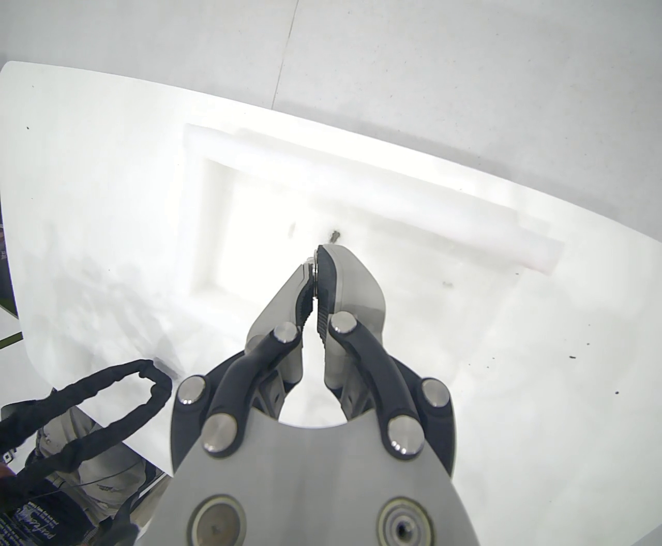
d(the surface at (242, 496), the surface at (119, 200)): 334 mm
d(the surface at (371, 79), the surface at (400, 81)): 81 mm
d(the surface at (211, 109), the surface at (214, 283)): 158 mm
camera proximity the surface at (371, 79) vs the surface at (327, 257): the surface at (327, 257)
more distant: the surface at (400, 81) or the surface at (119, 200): the surface at (400, 81)
